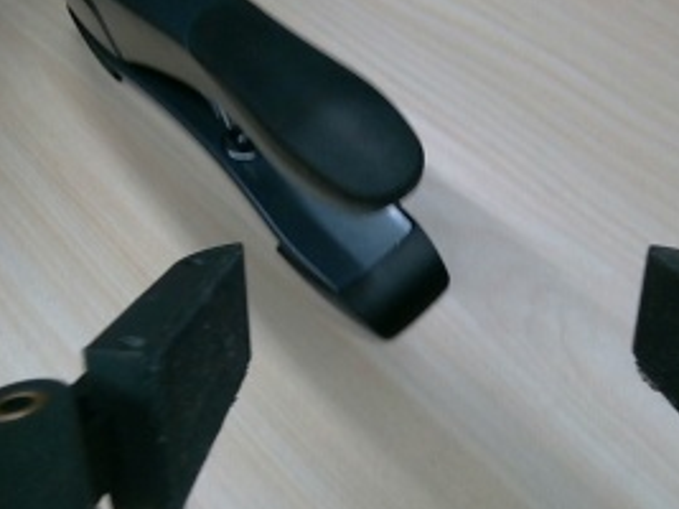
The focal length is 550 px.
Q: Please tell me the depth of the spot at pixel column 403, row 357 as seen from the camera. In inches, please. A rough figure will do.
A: about 9 inches
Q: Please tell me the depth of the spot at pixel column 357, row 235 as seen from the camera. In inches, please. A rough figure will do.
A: about 9 inches
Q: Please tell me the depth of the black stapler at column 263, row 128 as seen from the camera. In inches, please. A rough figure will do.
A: about 6 inches
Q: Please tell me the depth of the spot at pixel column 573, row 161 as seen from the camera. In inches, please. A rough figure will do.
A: about 10 inches
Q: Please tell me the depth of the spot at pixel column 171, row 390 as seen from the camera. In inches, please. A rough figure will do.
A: about 3 inches
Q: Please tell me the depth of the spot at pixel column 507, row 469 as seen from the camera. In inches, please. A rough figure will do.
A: about 8 inches
